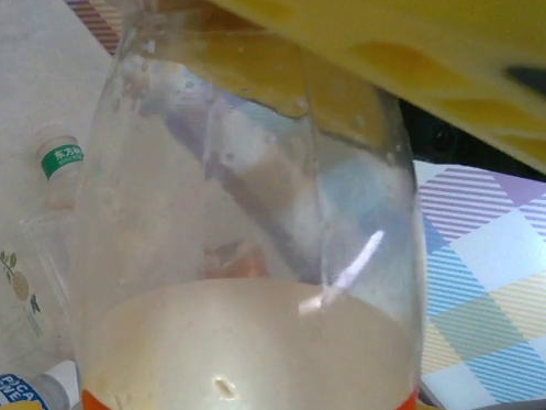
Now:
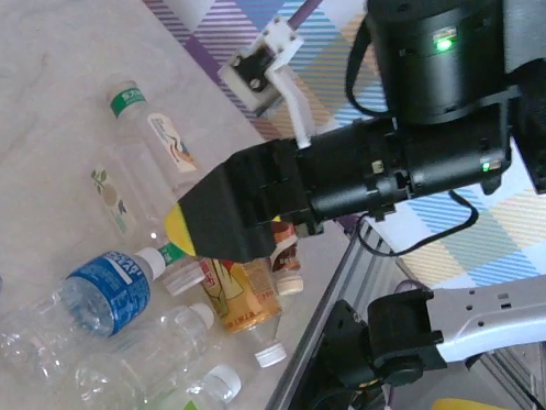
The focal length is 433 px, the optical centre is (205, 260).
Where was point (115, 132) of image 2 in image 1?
[45, 198]
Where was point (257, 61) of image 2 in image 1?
moved
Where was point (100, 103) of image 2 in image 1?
[29, 161]
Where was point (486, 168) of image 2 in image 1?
moved
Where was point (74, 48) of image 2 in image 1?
[5, 93]
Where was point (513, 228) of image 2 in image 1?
[516, 316]
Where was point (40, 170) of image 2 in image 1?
out of view
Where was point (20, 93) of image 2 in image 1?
out of view
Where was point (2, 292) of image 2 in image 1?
out of view
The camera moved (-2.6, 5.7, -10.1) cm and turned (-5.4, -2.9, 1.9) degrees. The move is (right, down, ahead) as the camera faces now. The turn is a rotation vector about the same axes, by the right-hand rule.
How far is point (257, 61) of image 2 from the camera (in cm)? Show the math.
Match in image 1: it moved, so can't triangulate
Estimated depth ≈ 25.6 cm
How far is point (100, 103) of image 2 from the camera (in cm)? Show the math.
Match in image 1: (29, 161)
Lens distortion: small
Corrected for the turn = (29, 161) rotated by (5.4, 2.9, -1.9) degrees = (46, 125)
Shift in x = 46 − 100 = -54 px
Pixels from centre = 46 − 205 = -159 px
Depth = (focal length × move right − pixels from centre × move ahead) / shift = (433 × (-2.6) − (-159) × (-10.1)) / (-54) = (-1125.8 − 1605.9) / (-54) = -2731.7 / (-54) = 50.6 cm
